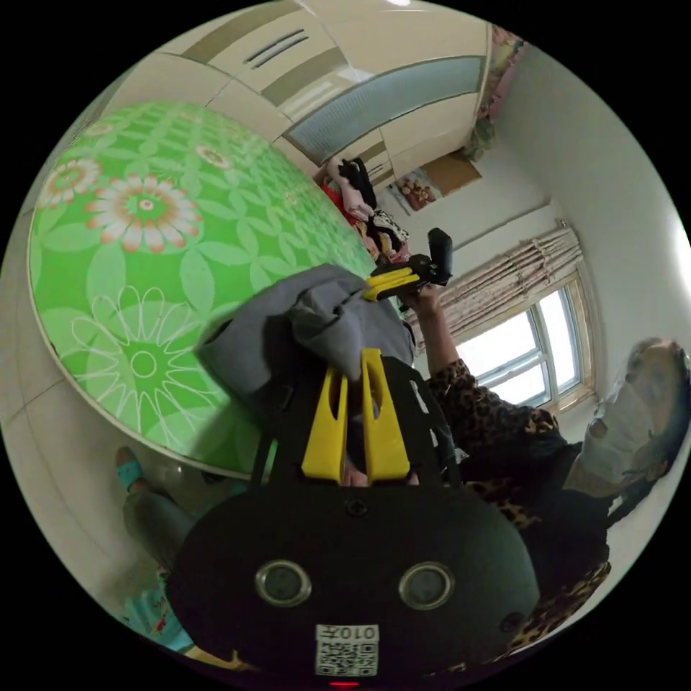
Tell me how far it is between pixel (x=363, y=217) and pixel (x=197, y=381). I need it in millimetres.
roughly 1888 millimetres
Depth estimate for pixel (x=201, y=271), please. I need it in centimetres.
roughly 14.8 centimetres
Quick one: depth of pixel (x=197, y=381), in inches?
roughly 4.6 inches
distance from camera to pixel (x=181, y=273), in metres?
roughly 0.130 metres
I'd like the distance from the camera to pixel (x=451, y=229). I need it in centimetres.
roughly 200.7 centimetres
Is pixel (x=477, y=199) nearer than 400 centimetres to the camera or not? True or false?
true
